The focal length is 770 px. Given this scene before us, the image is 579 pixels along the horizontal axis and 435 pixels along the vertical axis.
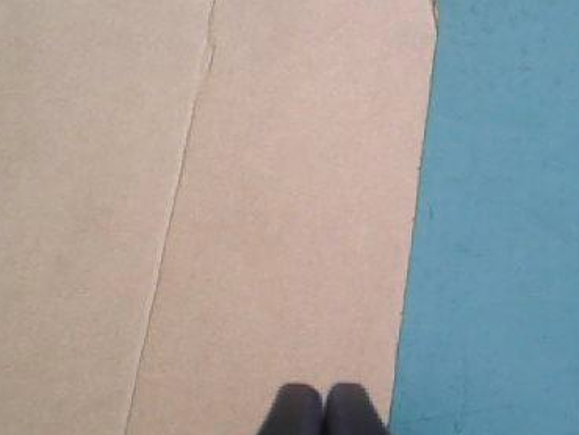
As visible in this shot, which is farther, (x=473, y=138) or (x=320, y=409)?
(x=473, y=138)

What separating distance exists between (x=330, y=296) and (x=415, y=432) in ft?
0.20

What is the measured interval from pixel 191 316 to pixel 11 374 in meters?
0.07

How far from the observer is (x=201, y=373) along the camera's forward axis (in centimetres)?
29.9

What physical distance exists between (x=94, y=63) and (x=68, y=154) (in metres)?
0.04

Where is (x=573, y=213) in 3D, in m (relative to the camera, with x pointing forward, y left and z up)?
(0.303, -0.112, 0.002)

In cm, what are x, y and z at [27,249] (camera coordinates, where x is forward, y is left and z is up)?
(32.2, 10.8, -1.3)

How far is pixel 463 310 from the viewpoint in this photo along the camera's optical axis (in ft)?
0.97

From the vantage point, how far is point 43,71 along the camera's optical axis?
0.35 meters

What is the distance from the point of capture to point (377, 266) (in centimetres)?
30.5

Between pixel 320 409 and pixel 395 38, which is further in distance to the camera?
pixel 395 38

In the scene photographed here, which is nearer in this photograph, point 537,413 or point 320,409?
point 320,409

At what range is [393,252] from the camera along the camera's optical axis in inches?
12.03

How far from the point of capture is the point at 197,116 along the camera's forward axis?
33.5 centimetres

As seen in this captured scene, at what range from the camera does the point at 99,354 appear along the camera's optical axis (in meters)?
0.31

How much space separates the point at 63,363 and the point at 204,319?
5.7 centimetres

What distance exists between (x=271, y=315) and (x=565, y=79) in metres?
0.16

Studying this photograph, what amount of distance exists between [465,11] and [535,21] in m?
0.03

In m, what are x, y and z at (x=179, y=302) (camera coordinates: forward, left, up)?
(0.309, 0.044, -0.034)

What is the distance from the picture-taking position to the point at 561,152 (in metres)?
0.31

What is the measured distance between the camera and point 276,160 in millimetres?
324
